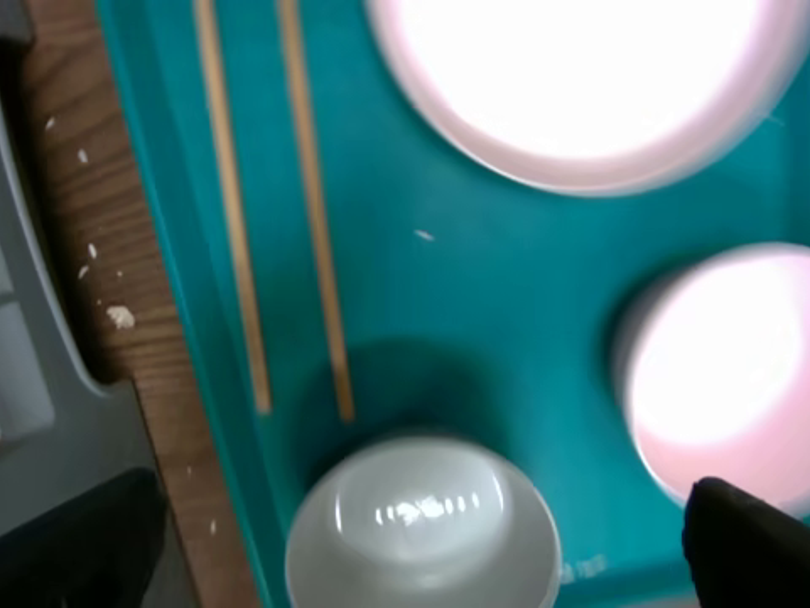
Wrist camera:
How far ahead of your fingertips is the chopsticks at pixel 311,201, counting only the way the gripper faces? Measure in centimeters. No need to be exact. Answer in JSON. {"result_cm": 17}
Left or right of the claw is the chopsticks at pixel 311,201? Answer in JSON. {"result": "left"}
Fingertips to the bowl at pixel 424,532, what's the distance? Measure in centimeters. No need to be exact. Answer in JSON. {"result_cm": 21}
